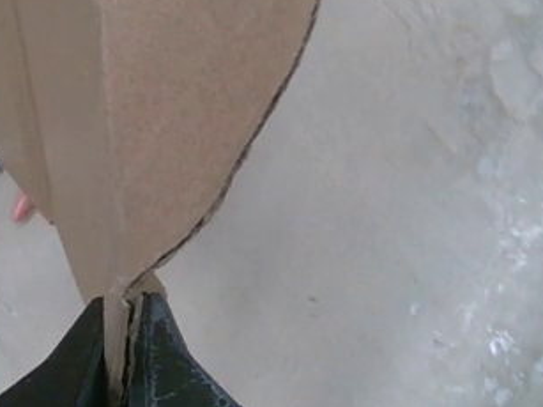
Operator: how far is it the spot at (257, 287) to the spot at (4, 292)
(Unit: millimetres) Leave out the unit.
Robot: 125
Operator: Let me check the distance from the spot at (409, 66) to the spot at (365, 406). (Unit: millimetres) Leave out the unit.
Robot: 173
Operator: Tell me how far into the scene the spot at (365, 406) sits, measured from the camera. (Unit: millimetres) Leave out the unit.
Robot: 378
